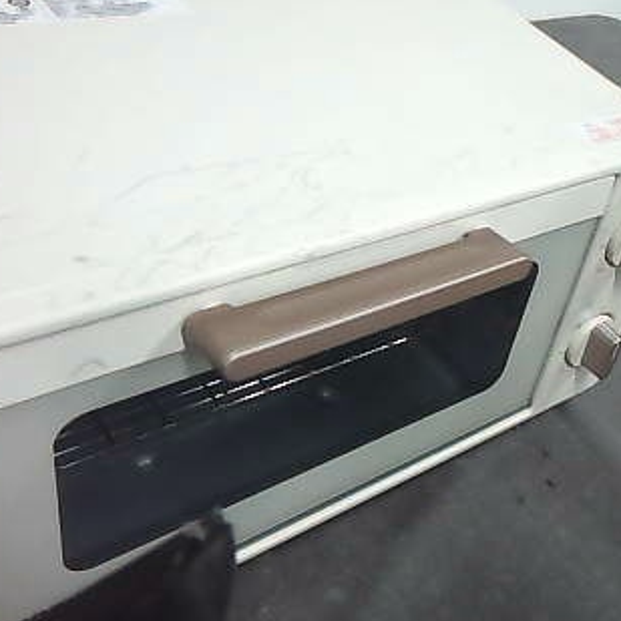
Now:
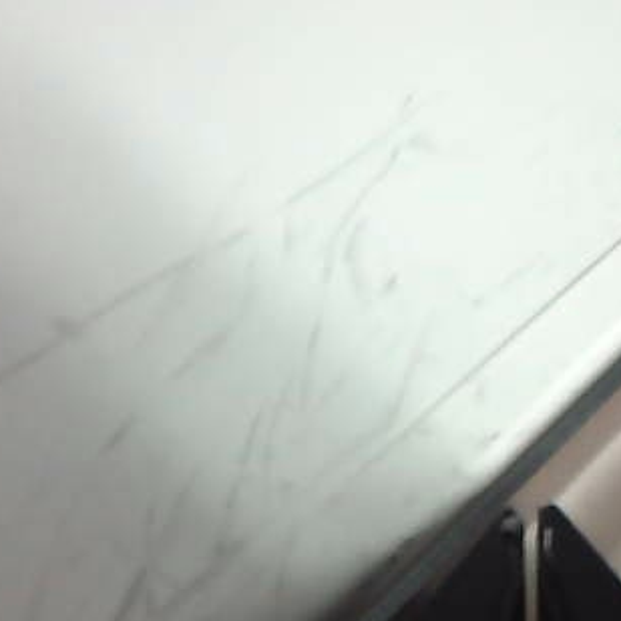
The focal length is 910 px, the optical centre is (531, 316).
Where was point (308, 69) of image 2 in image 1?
[301, 120]
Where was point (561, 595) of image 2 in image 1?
on the gripper
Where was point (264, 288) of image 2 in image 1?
[263, 174]
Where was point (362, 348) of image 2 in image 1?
[299, 198]
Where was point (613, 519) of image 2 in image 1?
[395, 285]
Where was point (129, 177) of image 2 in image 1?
[217, 135]
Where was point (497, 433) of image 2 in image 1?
[348, 231]
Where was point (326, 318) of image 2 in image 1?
[286, 187]
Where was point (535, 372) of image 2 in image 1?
[371, 220]
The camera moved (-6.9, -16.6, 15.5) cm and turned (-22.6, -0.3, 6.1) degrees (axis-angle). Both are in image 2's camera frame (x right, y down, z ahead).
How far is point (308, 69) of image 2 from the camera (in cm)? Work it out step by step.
Same point in image 1: (301, 120)
Lens distortion: small
Corrected for the turn = (301, 120) rotated by (22.6, 0.3, -6.1) degrees = (220, -281)
Disparity in y = -281 - 69 = -350 px
Pixels from centre = -281 - 316 = -597 px
Depth = (focal length · move down - pixels from centre · move ahead) / disparity = (910 · (-16.6) - (-597) · 15.5) / (-350) = (-15106 - (-9253.5)) / (-350) = -5852.5 / (-350) = 16.7 cm
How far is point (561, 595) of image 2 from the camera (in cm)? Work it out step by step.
Same point in image 1: it moves with the camera, so can't triangulate
Estimated depth ≈ 9.5 cm
